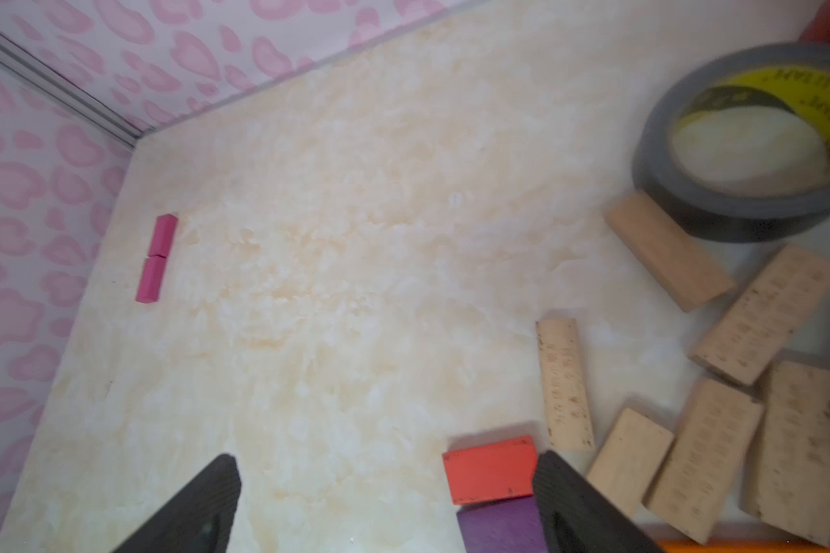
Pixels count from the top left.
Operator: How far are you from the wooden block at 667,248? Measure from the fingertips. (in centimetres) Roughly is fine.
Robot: I estimate 22 cm.
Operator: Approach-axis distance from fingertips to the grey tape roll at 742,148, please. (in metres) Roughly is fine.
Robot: 0.16 m along the approach axis.
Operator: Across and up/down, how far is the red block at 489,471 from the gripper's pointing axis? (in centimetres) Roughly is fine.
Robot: The sideways and vertical offset from the gripper's axis to the red block at 489,471 is 7 cm to the right and 11 cm down.
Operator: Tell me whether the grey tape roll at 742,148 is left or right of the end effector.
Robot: right
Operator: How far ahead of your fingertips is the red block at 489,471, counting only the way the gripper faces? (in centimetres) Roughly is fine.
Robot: It's 8 cm.
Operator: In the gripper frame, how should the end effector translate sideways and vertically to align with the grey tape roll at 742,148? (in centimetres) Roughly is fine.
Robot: Go 23 cm to the right and 7 cm up.
